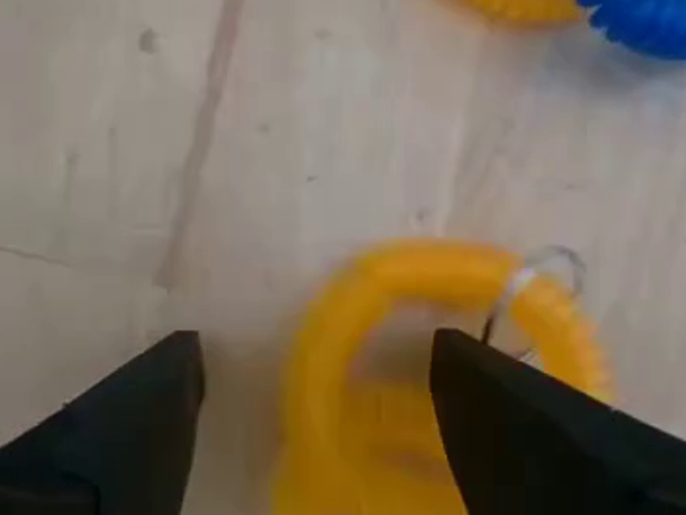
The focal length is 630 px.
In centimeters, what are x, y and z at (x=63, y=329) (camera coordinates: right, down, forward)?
(-4.5, 1.2, 9.6)

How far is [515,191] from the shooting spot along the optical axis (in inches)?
4.61

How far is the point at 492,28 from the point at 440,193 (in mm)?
32

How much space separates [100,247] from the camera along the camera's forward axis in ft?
0.32

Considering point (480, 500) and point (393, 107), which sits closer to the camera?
point (480, 500)

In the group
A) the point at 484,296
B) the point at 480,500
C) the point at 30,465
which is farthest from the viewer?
the point at 484,296

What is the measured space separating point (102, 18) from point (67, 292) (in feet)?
0.15

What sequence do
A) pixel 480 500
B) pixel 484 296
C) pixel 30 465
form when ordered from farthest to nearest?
1. pixel 484 296
2. pixel 480 500
3. pixel 30 465

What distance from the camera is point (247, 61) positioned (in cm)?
10.5

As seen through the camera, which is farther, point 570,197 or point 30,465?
point 570,197

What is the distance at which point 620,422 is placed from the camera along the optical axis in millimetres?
76

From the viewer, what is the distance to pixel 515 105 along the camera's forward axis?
0.12 m

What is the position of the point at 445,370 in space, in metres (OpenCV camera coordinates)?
(0.015, 0.017, 0.099)

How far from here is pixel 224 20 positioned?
0.10 m

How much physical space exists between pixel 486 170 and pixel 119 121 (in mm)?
64

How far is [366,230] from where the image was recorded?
0.11 m

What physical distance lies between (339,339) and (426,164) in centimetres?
3.4

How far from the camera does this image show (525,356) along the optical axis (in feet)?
0.38

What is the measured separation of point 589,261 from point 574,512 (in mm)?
60

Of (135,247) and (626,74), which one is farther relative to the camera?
(626,74)

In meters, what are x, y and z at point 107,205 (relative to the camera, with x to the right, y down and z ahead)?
(-0.039, -0.009, 0.099)

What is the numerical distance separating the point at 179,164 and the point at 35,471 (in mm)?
58

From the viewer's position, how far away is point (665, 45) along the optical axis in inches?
4.61
